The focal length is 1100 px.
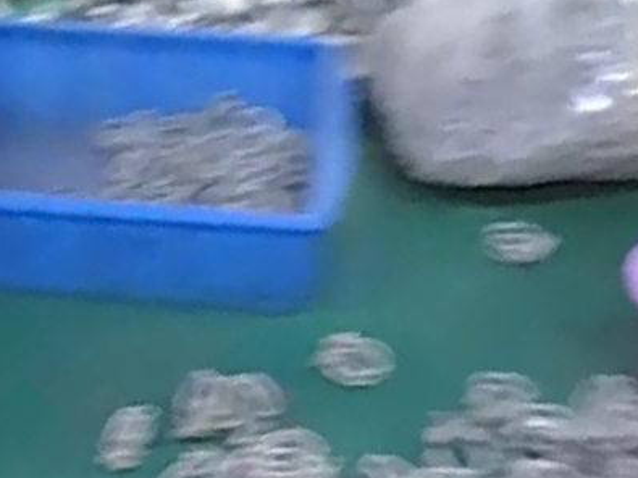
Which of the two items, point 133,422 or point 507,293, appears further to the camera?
point 507,293

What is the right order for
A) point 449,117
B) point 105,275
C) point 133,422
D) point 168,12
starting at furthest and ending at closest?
1. point 168,12
2. point 449,117
3. point 105,275
4. point 133,422

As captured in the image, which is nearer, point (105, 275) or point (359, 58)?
point (105, 275)

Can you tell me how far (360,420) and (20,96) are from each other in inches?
11.04

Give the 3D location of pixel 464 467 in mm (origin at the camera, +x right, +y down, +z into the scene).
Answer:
(66, 104, 508)

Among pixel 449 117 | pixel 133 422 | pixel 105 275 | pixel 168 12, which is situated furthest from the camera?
pixel 168 12

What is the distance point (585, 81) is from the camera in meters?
0.637

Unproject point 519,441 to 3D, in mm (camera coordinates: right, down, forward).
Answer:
(92, 94, 520)

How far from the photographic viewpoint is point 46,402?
2.012ft

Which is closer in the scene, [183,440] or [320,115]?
[183,440]

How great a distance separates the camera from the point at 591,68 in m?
0.639

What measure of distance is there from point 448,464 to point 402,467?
0.026 m

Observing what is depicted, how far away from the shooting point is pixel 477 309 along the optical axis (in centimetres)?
61.0

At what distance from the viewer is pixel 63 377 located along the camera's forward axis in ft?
2.010

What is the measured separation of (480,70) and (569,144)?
6.7 cm

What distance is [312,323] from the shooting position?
1.981ft

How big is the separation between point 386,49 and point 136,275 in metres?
0.228

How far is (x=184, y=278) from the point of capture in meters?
0.589

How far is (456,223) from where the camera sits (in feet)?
2.140

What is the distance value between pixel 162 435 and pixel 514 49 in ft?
1.030

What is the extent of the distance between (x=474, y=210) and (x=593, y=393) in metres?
0.161

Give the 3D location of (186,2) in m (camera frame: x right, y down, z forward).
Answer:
(-0.092, -0.164, 0.755)

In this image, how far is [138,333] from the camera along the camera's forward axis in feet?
1.991
